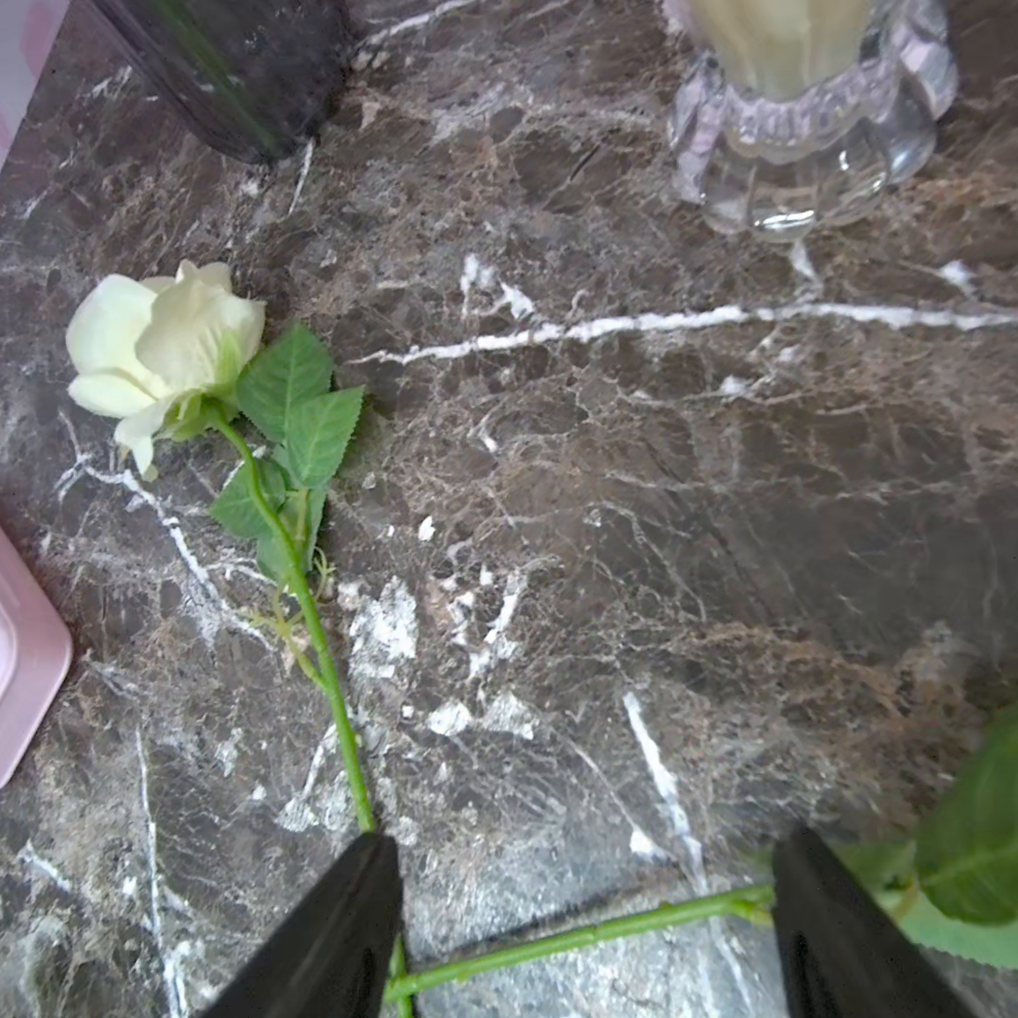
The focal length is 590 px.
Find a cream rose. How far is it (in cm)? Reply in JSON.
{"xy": [162, 339], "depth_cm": 24.5}
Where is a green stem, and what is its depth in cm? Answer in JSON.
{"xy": [736, 904], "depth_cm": 17.1}
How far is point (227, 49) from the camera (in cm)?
27.3
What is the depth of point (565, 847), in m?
0.193
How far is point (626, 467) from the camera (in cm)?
21.1
